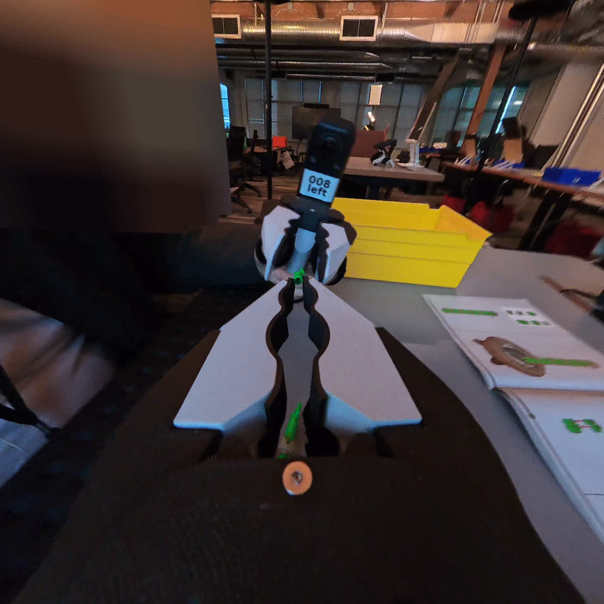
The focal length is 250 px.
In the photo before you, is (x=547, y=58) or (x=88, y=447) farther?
(x=547, y=58)

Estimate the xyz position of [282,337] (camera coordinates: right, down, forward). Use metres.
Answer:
(-0.008, 0.015, 0.107)

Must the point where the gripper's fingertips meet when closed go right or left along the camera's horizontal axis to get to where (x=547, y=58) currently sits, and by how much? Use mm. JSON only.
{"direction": "right", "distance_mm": 4612}

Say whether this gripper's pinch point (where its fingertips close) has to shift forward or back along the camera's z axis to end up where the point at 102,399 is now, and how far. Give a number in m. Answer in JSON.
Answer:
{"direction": "forward", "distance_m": 0.056}

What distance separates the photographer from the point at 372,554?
41 millimetres

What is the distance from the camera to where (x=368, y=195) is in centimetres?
165.4

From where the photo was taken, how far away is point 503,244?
2.90 m

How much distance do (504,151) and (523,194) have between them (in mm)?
878

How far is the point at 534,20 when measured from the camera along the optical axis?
2.11 metres

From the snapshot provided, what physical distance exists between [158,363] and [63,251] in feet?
0.49

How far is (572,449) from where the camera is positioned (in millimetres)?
207

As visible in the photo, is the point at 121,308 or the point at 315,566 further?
the point at 121,308

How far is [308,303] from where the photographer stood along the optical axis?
13.0 cm

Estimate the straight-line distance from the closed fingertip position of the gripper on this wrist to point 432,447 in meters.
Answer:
0.11

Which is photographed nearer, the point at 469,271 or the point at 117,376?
the point at 117,376

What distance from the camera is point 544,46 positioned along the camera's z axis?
4.48m

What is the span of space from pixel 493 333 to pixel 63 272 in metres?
0.51

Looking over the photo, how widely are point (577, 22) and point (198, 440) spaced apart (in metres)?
7.44

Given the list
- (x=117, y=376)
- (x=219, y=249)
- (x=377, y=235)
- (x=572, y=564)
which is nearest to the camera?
(x=572, y=564)

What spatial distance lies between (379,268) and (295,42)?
6.76m

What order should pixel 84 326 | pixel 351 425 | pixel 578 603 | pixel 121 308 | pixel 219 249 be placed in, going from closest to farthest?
pixel 578 603, pixel 351 425, pixel 84 326, pixel 121 308, pixel 219 249

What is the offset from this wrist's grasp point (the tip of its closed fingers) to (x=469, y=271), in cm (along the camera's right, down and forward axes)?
(34.4, -4.8, 36.3)

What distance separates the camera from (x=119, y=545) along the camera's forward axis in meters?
0.04

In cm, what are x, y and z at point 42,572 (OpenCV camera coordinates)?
(-4.4, 4.6, 4.3)

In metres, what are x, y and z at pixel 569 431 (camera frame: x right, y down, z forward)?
(0.228, 0.110, 0.216)

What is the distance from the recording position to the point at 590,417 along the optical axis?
22.6 centimetres

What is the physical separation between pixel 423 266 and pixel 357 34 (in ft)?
20.89
